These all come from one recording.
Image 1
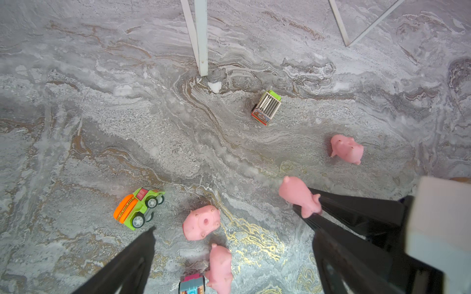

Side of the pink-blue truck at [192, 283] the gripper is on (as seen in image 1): right
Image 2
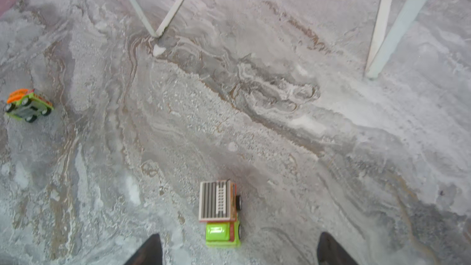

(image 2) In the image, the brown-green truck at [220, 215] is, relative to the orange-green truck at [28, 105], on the right.
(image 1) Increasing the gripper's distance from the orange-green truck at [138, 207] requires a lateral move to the right.
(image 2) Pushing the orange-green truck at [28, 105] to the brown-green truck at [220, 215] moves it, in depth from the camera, closer
